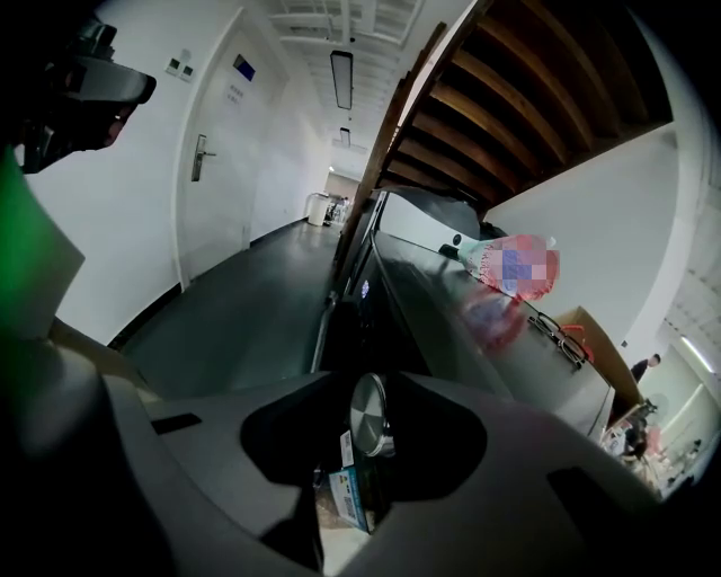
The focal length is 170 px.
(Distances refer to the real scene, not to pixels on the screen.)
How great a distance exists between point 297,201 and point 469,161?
329.3 cm

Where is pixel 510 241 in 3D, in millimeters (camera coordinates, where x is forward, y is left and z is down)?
(367, -407, -126)

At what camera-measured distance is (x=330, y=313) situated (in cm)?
35.6

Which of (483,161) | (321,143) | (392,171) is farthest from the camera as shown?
(321,143)

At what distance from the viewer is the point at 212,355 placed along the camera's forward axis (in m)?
0.741

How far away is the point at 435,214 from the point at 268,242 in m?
2.415

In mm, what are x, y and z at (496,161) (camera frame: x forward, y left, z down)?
(1048, -1182, -1106)

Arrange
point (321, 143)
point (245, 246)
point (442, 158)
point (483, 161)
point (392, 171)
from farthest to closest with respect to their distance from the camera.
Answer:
1. point (321, 143)
2. point (245, 246)
3. point (392, 171)
4. point (442, 158)
5. point (483, 161)

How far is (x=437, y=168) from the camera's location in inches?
50.99

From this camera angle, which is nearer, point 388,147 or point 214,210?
point 214,210

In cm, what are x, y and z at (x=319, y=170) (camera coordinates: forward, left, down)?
(407.1, 114.1, -322.3)

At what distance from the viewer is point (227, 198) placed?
1250 millimetres

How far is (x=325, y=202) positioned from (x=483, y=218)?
3691 mm

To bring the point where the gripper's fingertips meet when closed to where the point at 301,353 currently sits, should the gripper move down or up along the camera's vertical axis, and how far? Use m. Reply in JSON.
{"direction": "down", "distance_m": 0.364}

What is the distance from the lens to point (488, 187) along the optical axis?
4.464ft

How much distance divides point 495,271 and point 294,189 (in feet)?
11.673

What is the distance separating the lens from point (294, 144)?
2117mm

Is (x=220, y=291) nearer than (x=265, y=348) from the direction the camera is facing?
No

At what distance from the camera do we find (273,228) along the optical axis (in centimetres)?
258.2

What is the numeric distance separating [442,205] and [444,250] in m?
0.198

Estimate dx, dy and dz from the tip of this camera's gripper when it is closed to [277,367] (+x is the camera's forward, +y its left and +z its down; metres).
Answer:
(0.766, 0.472, 0.406)

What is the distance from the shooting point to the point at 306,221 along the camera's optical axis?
4.446 m

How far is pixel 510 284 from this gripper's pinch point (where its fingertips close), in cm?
48.3

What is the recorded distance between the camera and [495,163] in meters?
1.060

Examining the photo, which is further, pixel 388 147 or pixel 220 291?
pixel 388 147

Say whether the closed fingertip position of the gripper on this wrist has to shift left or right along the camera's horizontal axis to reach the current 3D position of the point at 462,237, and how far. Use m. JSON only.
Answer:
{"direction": "right", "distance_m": 0.477}

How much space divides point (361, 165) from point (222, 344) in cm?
599.4
